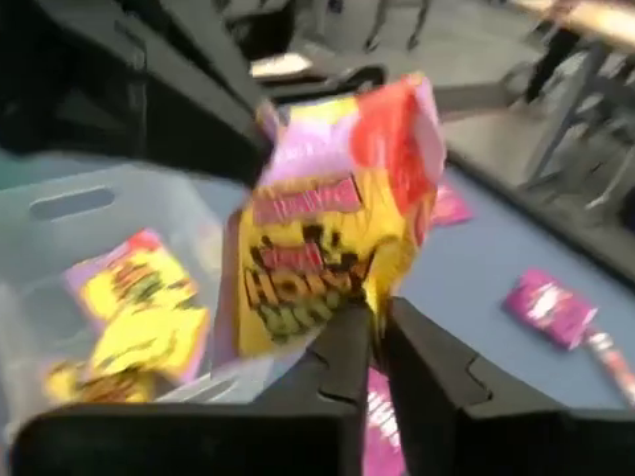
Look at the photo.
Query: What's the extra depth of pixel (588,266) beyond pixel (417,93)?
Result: 35.9 cm
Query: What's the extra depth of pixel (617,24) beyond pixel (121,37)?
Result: 155.9 cm
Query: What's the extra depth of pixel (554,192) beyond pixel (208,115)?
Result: 220.8 cm
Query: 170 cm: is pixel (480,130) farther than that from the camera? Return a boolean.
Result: True
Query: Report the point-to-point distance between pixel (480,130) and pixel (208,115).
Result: 298.1 cm
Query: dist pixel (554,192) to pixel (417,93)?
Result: 256.9 cm
